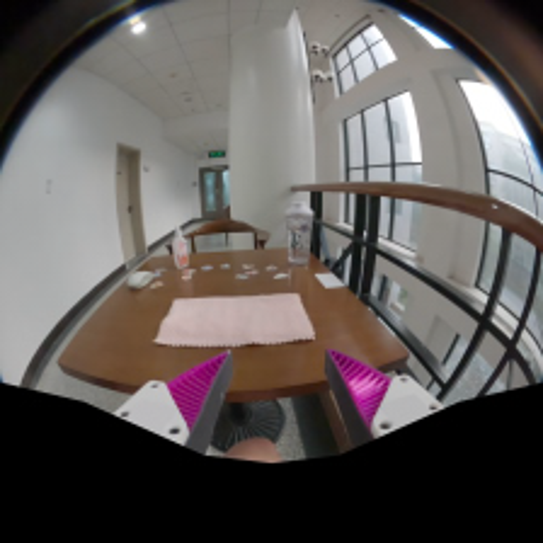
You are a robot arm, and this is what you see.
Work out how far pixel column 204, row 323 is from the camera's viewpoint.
~16.3in
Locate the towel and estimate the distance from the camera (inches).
column 236, row 318, 16.9in
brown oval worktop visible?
yes
